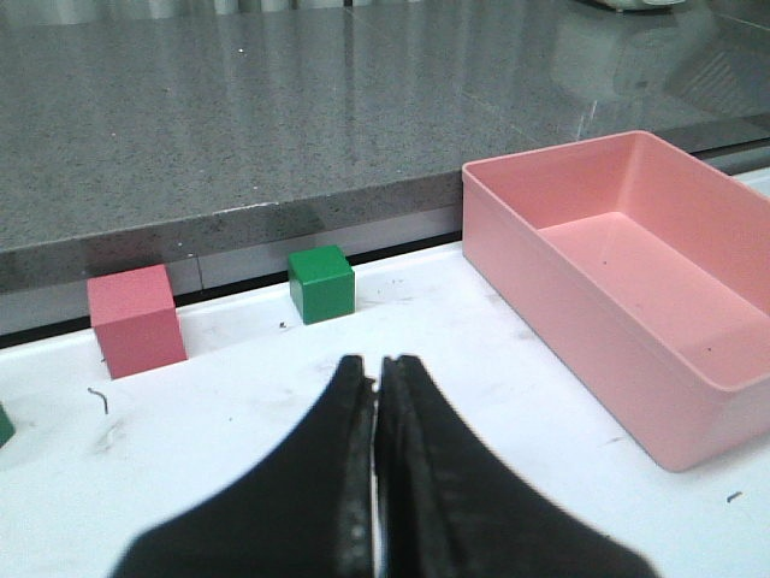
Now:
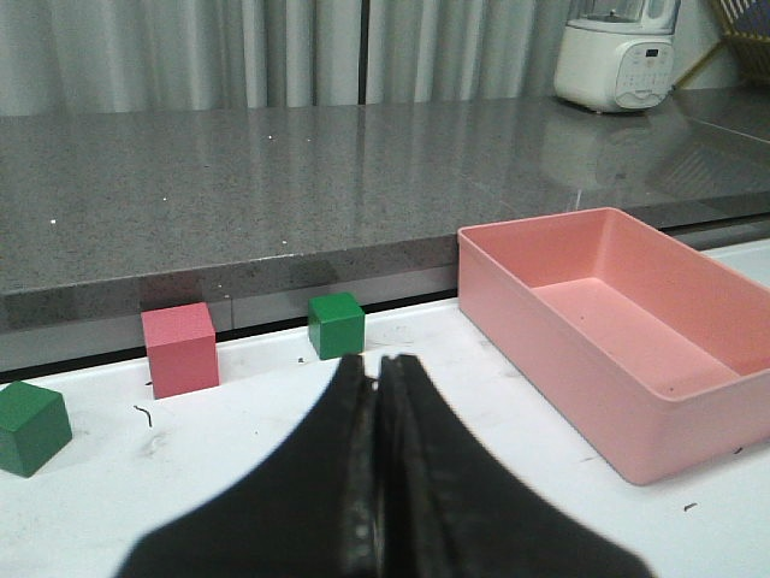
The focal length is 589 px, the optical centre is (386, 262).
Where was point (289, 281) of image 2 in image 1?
[263, 234]
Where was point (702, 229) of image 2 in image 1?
[742, 149]
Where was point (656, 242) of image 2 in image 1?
[693, 172]
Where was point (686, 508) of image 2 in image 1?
[729, 499]
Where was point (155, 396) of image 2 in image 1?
[112, 376]
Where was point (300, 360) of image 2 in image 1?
[281, 325]
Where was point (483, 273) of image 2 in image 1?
[490, 217]
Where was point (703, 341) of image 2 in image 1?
[742, 287]
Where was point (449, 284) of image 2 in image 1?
[451, 226]
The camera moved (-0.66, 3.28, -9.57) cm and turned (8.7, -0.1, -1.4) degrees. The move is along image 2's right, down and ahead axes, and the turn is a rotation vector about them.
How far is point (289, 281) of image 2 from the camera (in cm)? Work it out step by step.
In image 1: (263, 234)
Lens distortion: small
Corrected for the turn = (263, 234) rotated by (-8.7, 0.1, 1.4) degrees = (263, 321)
Parallax in y = 321 - 281 = 40 px
Pixels from centre = 321 - 262 = 59 px
Depth = (focal length * move down - pixels from centre * move ahead) / parallax = (589 * 3.28 - 59 * (-9.57)) / 40 = (1931.92 - (-564.63)) / 40 = 2496.55 / 40 = 62.4 cm
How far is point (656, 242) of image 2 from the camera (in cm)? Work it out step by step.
In image 1: (693, 172)
Lens distortion: small
Corrected for the turn = (693, 172) rotated by (-8.7, 0.1, 1.4) degrees = (692, 270)
Parallax in x = 692 - 656 = 36 px
Pixels from centre = 692 - 386 = 306 px
Depth = (focal length * move right - pixels from centre * move ahead) / parallax = (589 * (-0.66) - 306 * (-9.57)) / 36 = (-388.74 - (-2928.42)) / 36 = 2539.68 / 36 = 70.5 cm
